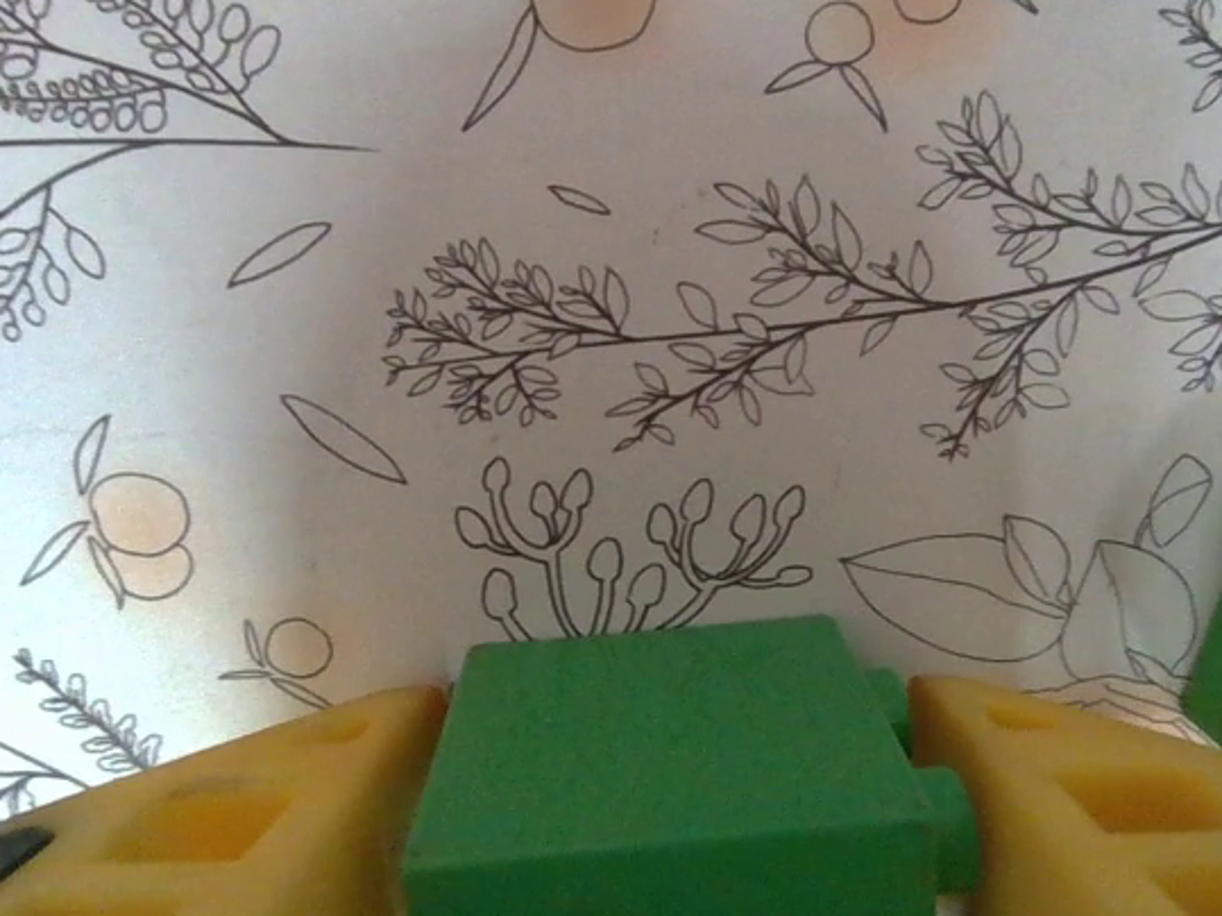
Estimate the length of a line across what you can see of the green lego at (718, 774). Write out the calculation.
Actual size ≈ 4.4 cm
Opposite edges: (429, 774), (951, 774)
Size in the image = 951 - 429 = 522 px
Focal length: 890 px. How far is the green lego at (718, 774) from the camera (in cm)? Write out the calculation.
Depth = focal length * actual size / size in the image = 890 * 4.4 / 522 = 7.5 cm
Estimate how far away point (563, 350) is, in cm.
8.6
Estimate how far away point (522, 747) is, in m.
0.074
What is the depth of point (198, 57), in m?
0.078
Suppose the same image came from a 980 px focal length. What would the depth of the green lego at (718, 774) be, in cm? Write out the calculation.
Depth = focal length * actual size / size in the image = 980 * 4.4 / 522 = 8.3 cm
